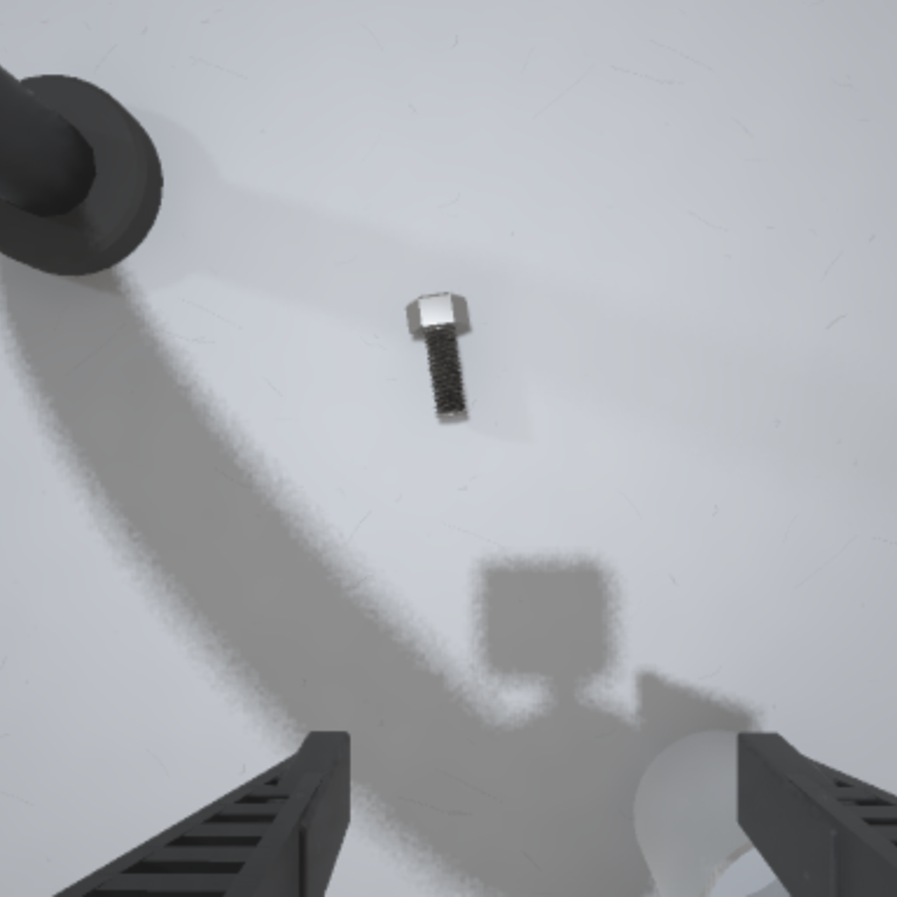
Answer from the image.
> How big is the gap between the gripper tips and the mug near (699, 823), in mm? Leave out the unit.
177
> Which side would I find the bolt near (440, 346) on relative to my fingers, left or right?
left
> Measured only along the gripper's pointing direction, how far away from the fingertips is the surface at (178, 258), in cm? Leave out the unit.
20
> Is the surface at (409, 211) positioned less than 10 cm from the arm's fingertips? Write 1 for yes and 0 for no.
0
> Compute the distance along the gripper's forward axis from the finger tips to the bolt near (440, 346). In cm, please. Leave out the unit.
18
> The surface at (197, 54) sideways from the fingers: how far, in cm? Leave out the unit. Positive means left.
15
